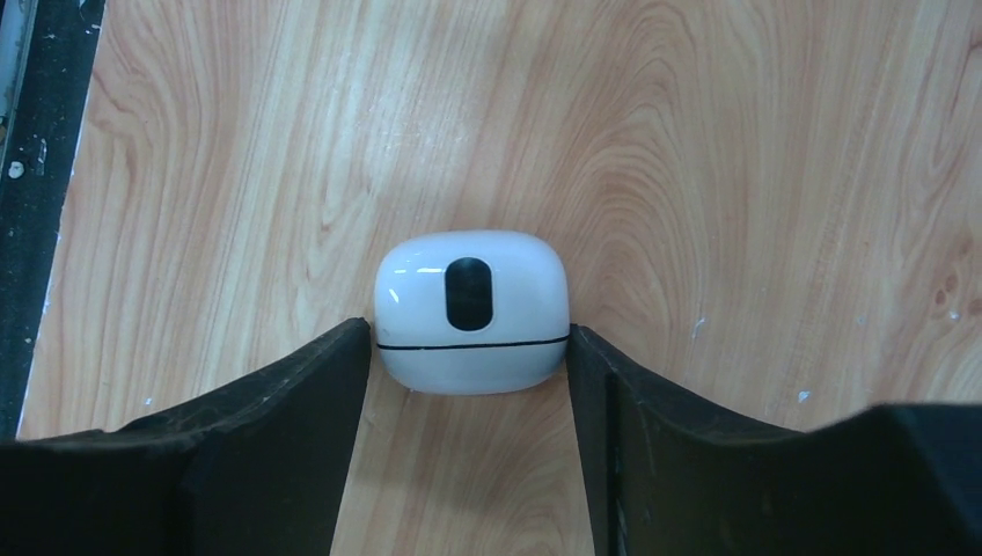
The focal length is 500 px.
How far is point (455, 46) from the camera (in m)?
0.148
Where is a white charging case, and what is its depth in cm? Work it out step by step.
Pixel: (471, 295)
Opposite edges: (376, 316), (568, 308)
Apparent size = sqrt((568 - 376)**2 + (316 - 308)**2) = 192 px
True size ~ 5.2 cm
Distance from the camera = focal length * true size / apparent size = 500 * 5.2 / 192 = 13.5 cm
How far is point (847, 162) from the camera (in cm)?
14.9
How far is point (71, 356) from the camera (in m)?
0.155
